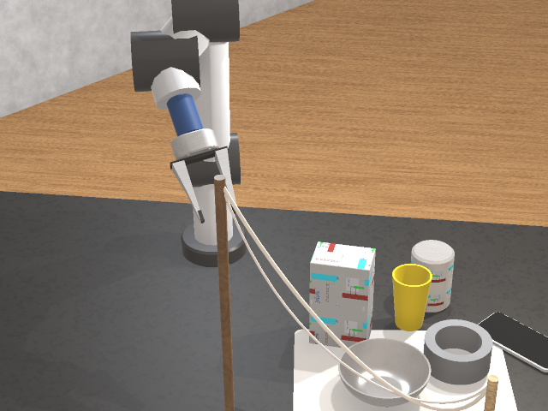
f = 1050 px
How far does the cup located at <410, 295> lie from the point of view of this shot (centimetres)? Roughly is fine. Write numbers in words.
One hundred seventy-five centimetres
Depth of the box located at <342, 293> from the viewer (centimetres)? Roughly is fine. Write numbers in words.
One hundred seventy-one centimetres
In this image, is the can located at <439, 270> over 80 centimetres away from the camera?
Yes
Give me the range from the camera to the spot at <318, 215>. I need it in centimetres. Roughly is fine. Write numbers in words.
Two hundred thirteen centimetres
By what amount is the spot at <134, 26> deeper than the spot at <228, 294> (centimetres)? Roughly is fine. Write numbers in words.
Two hundred eighty-eight centimetres
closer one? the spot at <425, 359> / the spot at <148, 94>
The spot at <425, 359>
